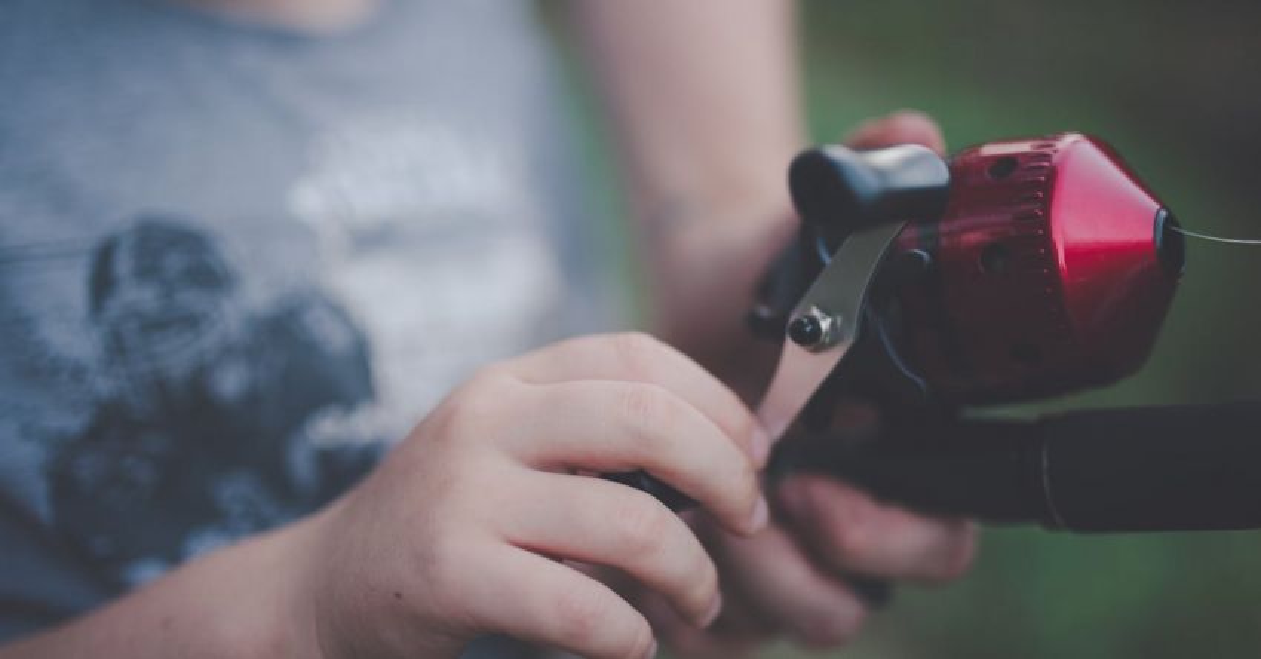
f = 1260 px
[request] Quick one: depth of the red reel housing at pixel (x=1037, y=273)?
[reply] 287 mm
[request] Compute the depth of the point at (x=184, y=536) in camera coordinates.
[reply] 402 mm
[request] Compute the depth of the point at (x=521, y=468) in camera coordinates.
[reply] 305 mm
